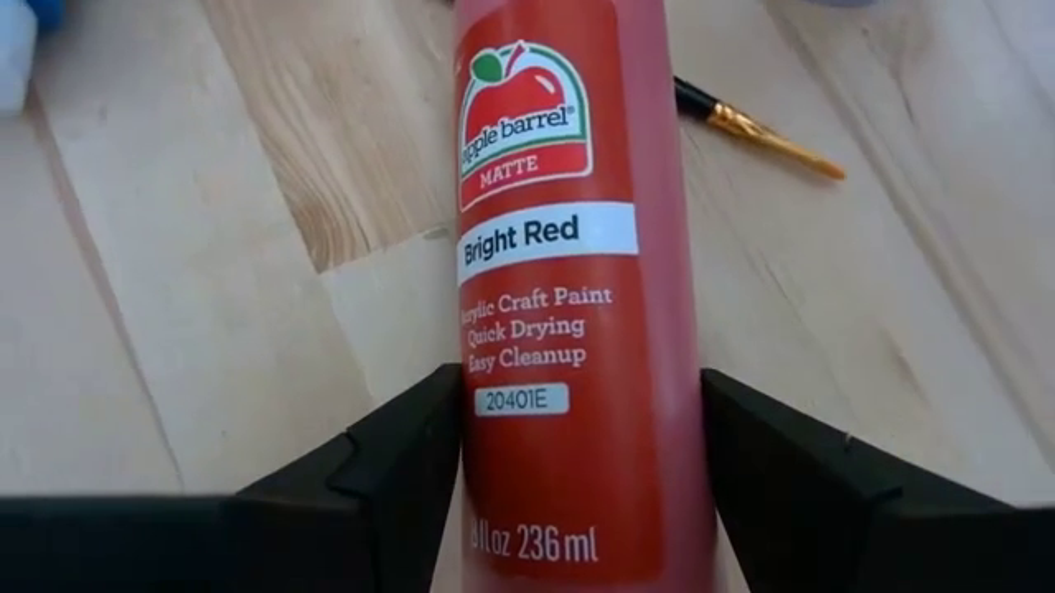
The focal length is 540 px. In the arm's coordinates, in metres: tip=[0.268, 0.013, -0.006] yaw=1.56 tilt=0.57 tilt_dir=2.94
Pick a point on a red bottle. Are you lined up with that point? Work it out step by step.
Red bottle: pixel (587, 496)
Spot straight below the gripper: (580, 390)
Offset right in the picture ≈ -0.005 m
Offset up in the picture ≈ -0.016 m
Picture right, in the arm's axes = (cos(yaw), sin(yaw)) = (cos(1.56), sin(1.56)) = (0.011, 1.000)
Picture up, in the arm's axes = (-sin(yaw), cos(yaw)) = (-1.000, 0.011)
Move = offset right × picture right + offset up × picture up = -0.005 × (0.011, 1.000) + (-0.016) × (-1.000, 0.011) = (0.016, -0.005) m
Goal = tip + move = (0.268, 0.013) + (0.016, -0.005) = (0.284, 0.008) m
Length of the move = √(0.016² + (-0.005)²) = 0.017 m
Lined up (within 0.02 m)? 0.017 < 0.02, so yes
